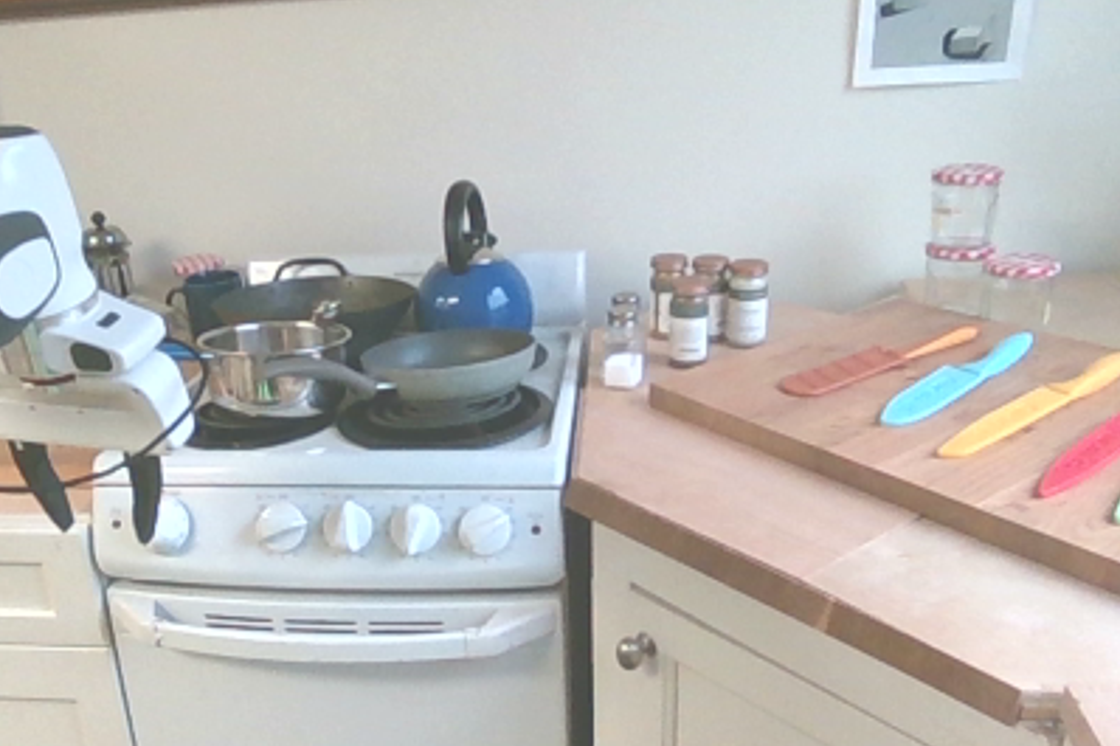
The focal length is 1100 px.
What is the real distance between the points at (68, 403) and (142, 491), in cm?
9.4
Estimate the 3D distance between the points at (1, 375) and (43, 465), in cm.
9.2
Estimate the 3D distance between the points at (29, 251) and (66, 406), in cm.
17.0
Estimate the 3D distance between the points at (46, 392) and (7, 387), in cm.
3.8
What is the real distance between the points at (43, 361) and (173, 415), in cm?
10.3
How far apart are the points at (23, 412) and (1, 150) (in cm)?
23.0
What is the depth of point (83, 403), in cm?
86.5
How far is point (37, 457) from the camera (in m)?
0.929
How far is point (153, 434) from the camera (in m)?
0.856
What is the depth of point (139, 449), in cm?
88.1
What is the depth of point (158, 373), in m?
0.843
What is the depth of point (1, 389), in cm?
89.1
